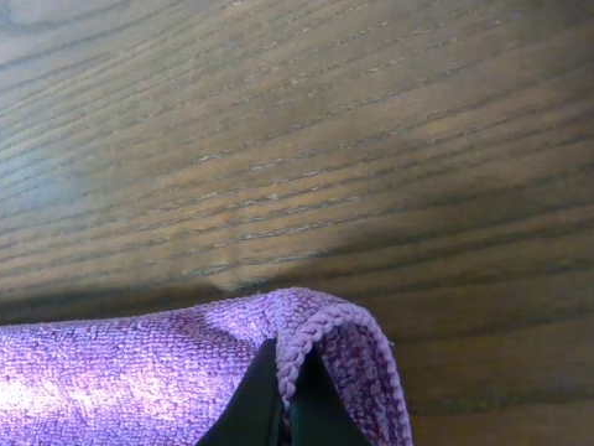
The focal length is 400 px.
depth from camera for pixel (489, 193)
1: 10 centimetres 2: 3 centimetres 3: 5 centimetres 4: 20 centimetres
1
what's the gap in depth from pixel (558, 83) to pixel (83, 387)
1: 2 centimetres 2: 5 centimetres 3: 1 centimetre
1
distance camera pixel (29, 244)
1: 24 centimetres 2: 16 centimetres 3: 34 centimetres 4: 11 centimetres
2
Pick the farther one: pixel (241, 161) or pixel (526, 196).
1: pixel (526, 196) 2: pixel (241, 161)
2
If you stretched a string from pixel (241, 161) straight to pixel (83, 387), how long would it be?
1: 24 centimetres 2: 14 centimetres 3: 9 centimetres
3
